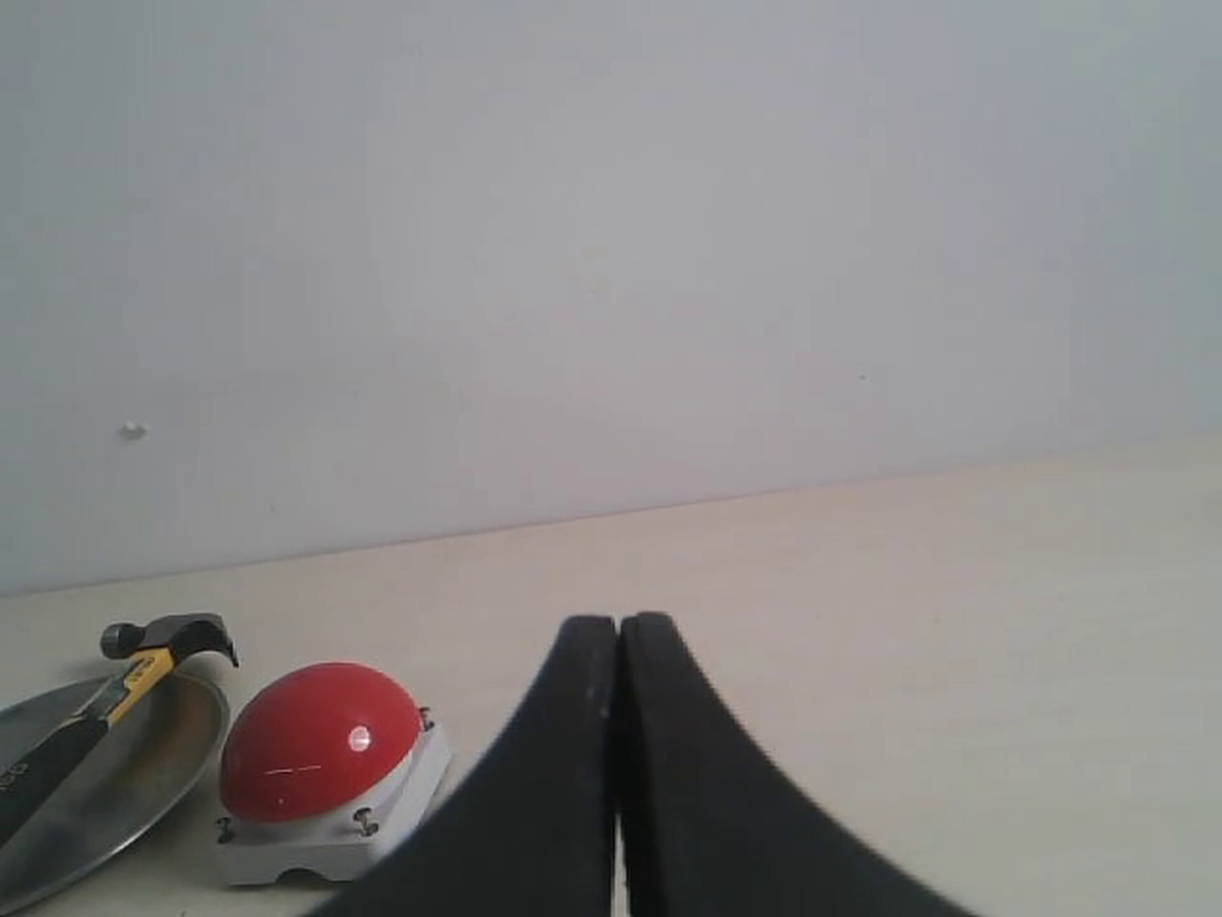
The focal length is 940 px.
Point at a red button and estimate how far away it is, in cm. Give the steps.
Location: (316, 742)
Edge pixels: (220, 773), (445, 773)
Apparent size = 445 - 220 = 225 px
Real size: about 10.3 cm
Distance from the camera = focal length * real size / apparent size = 940 * 10.3 / 225 = 43.0 cm
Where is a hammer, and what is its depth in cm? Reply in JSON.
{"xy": [144, 650], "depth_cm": 61.3}
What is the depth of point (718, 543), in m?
0.667
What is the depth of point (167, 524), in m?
0.777
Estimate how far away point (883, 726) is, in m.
0.458
